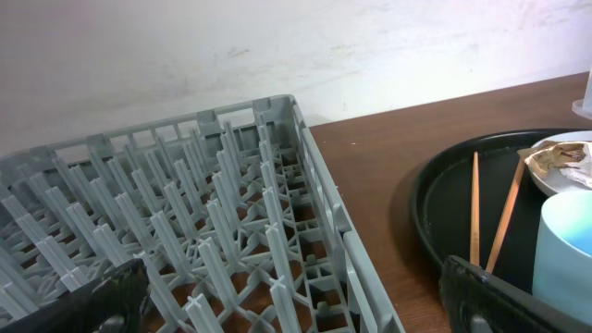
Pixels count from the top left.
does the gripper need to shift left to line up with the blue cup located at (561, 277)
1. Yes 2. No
2
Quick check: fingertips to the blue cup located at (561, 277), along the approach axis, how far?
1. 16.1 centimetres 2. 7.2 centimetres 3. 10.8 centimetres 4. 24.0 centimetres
2
